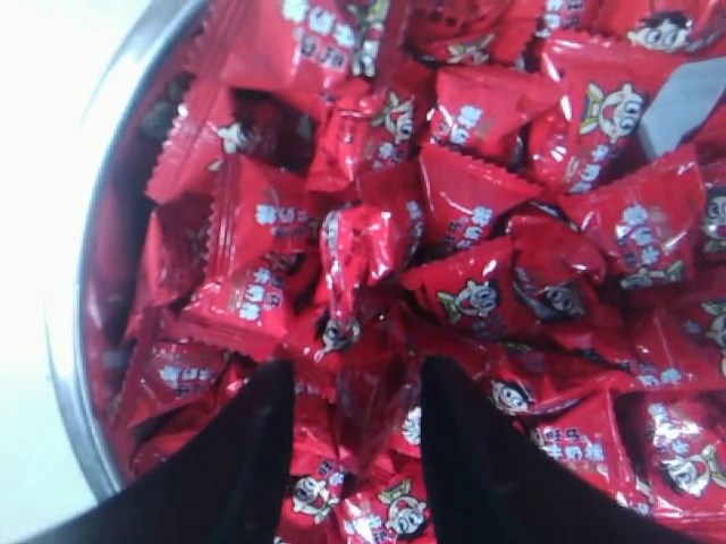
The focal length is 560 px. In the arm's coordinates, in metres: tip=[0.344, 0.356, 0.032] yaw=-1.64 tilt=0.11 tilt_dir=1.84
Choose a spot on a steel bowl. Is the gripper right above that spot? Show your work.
Steel bowl: at (99, 227)
Spot straight below the gripper: (361, 376)
Error right in the picture ≈ -0.060 m
Error up in the picture ≈ 0.030 m
Picture right, in the arm's axes = (cos(yaw), sin(yaw)) = (cos(-1.64), sin(-1.64)) = (-0.069, -0.998)
Picture up, in the arm's axes = (-sin(yaw), cos(yaw)) = (0.998, -0.069)
Move = error right × picture right + error up × picture up = -0.060 × (-0.069, -0.998) + 0.030 × (0.998, -0.069) = (0.034, 0.058) m
New position = tip + move = (0.344, 0.356) + (0.034, 0.058) = (0.378, 0.414) m
Distance to move = √(0.034² + 0.058²) = 0.067 m
Lined up (within 0.02 m)? 0.067 ≥ 0.02, so no
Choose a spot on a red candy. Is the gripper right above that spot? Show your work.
Red candy: at (641, 218)
Spot straight below the gripper: (361, 376)
Error right in the picture ≈ 0.063 m
Error up in the picture ≈ 0.033 m
Picture right, in the arm's axes = (cos(yaw), sin(yaw)) = (cos(-1.64), sin(-1.64)) = (-0.069, -0.998)
Picture up, in the arm's axes = (-sin(yaw), cos(yaw)) = (0.998, -0.069)
Move = error right × picture right + error up × picture up = 0.063 × (-0.069, -0.998) + 0.033 × (0.998, -0.069) = (0.029, -0.065) m
New position = tip + move = (0.344, 0.356) + (0.029, -0.065) = (0.373, 0.291) m
Distance to move = √(0.029² + (-0.065)²) = 0.071 m
Lined up (within 0.02 m)? 0.071 ≥ 0.02, so no
